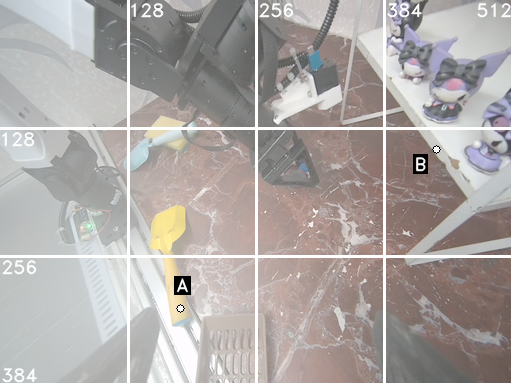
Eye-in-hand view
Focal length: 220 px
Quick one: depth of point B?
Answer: Roughly 0.209 metres
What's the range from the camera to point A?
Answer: Roughly 0.314 metres
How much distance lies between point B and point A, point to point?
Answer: Roughly 0.363 metres
